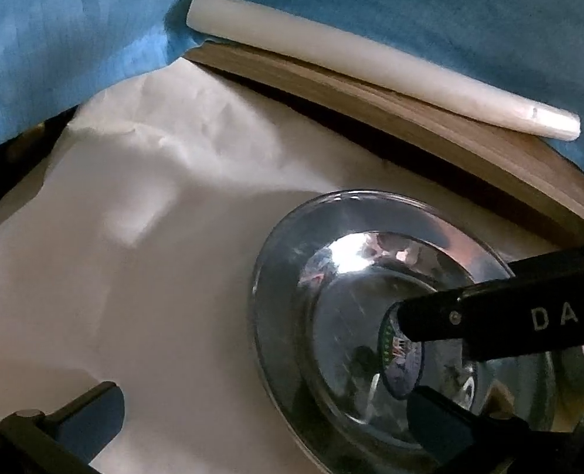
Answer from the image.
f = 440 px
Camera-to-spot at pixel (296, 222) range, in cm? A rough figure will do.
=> 21
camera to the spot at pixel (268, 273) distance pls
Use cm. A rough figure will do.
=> 19
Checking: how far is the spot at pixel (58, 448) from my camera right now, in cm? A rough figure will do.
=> 7
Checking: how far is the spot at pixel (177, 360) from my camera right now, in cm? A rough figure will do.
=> 17
